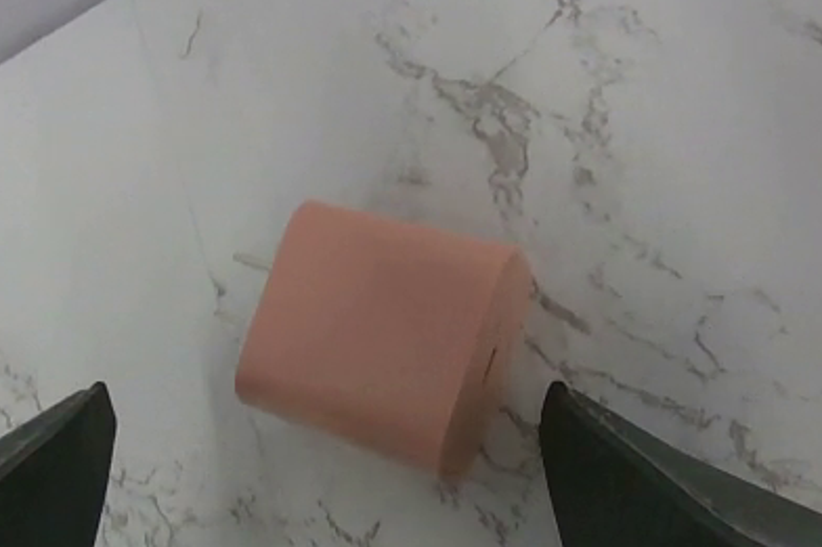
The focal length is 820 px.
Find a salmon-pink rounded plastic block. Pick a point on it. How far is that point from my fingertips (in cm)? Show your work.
Where the fingertips would meet: pixel (325, 412), depth: about 14.9 cm
Salmon-pink rounded plastic block: pixel (384, 332), depth: about 14.3 cm
Ahead = object depth - fingertip depth = 14.3 - 14.9 = -0.6 cm
Right of the fingertips: about 1.0 cm
Down from the fingertips: about -1.5 cm
Straight-line distance = sqrt(ahead^2 + right^2 + down^2) = sqrt((-0.6)^2 + 1.0^2 + (-1.5)^2) = 1.9 cm
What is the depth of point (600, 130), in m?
0.16
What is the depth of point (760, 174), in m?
0.15
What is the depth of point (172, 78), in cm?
20.6
